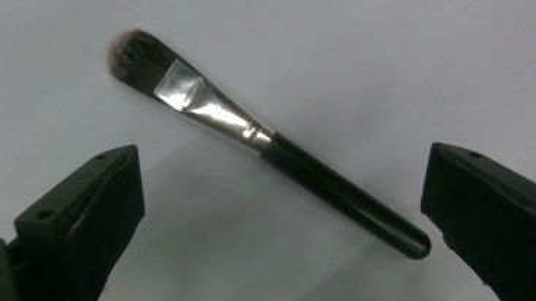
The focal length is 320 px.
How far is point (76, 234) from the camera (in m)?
0.058
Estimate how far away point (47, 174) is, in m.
0.119
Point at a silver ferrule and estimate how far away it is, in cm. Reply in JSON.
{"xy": [186, 89], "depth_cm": 11.9}
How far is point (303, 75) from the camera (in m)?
0.127
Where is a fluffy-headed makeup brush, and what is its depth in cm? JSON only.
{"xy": [149, 67], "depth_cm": 11.6}
